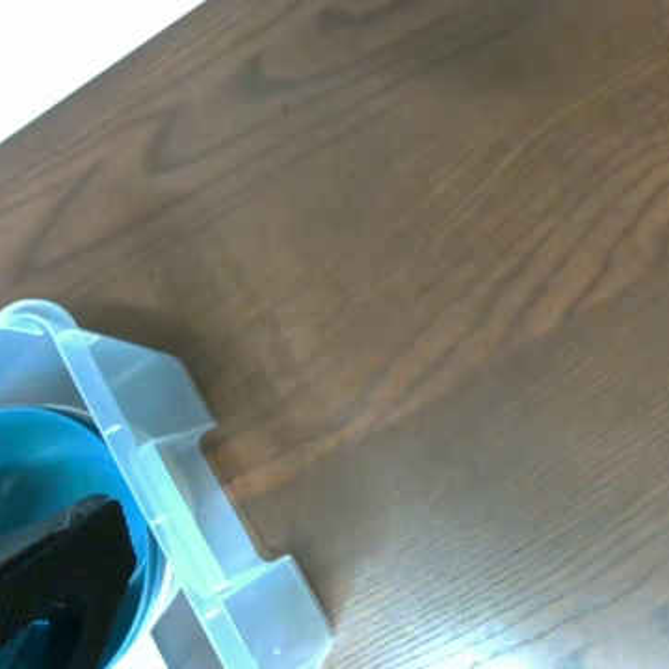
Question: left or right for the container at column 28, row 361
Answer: left

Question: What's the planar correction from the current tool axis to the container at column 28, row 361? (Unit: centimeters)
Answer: 22.1 left, then 8.7 down

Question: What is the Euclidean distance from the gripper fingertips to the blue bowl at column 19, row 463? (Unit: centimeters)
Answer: 38.9

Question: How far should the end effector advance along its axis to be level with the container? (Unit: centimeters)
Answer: 23.3

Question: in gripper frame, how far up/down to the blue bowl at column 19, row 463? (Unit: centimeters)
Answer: 16.7 down

